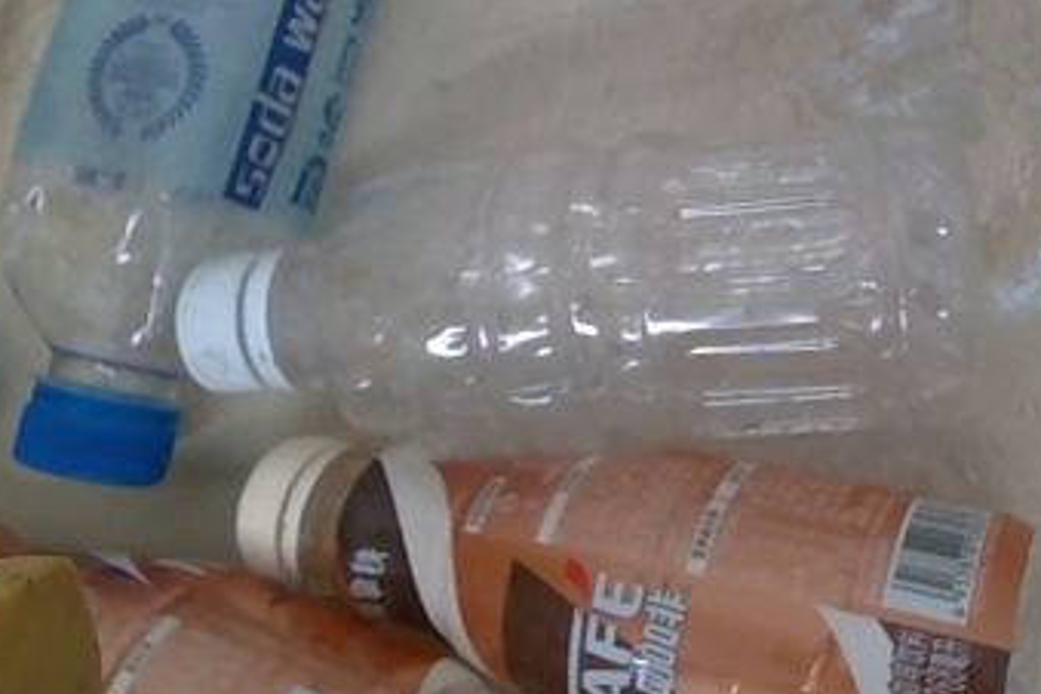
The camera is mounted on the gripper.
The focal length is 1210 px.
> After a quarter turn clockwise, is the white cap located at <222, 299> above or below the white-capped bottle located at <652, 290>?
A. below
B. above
B.
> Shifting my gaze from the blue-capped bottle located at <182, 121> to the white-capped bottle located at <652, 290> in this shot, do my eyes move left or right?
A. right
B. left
A.
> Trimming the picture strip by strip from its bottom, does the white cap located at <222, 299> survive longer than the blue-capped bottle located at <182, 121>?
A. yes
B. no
B.
